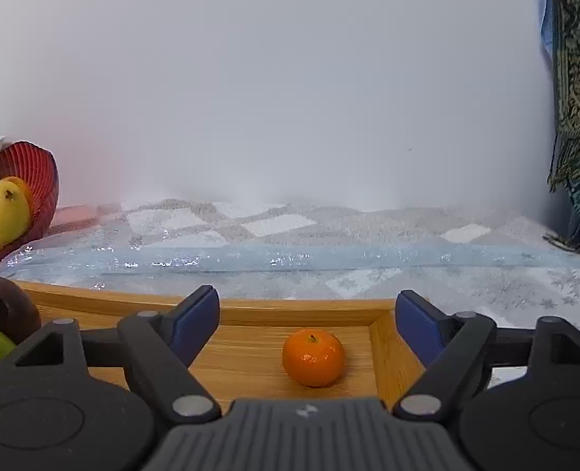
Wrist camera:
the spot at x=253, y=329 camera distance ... 0.275 metres
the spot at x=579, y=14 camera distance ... 0.377 metres
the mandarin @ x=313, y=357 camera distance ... 0.218 metres
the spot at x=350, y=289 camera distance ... 0.338 metres
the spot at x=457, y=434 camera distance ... 0.052 metres
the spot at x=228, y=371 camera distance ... 0.240 metres
